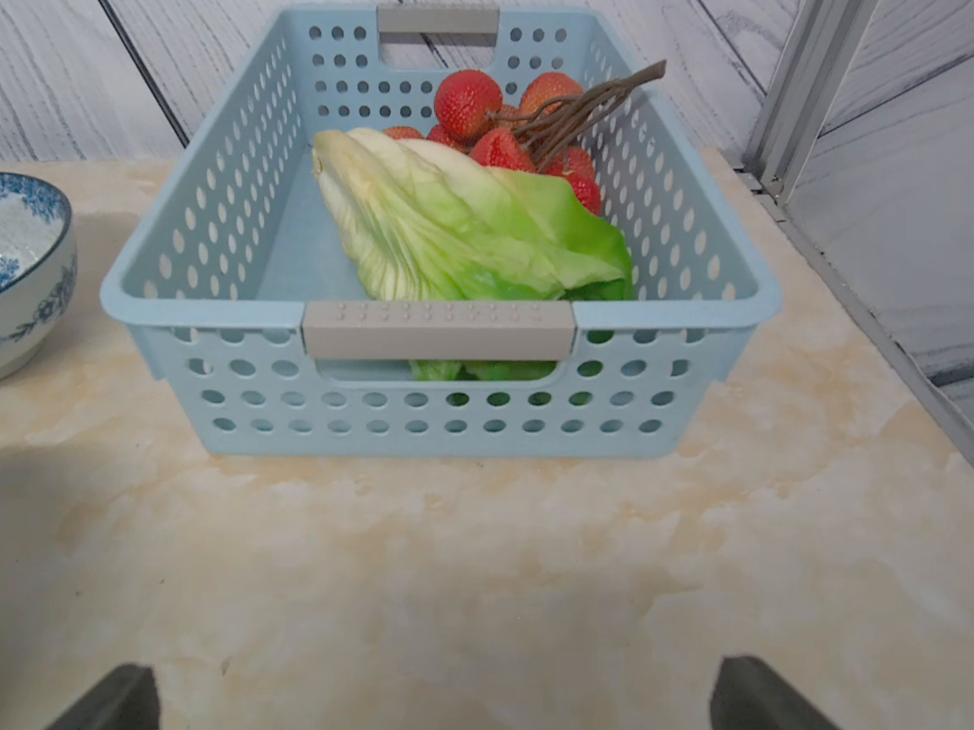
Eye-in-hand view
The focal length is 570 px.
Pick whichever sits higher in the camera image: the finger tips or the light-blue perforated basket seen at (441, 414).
In the camera image, the light-blue perforated basket seen at (441, 414) appears higher than the finger tips.

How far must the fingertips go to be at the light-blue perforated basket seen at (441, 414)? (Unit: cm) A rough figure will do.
I estimate 11 centimetres.

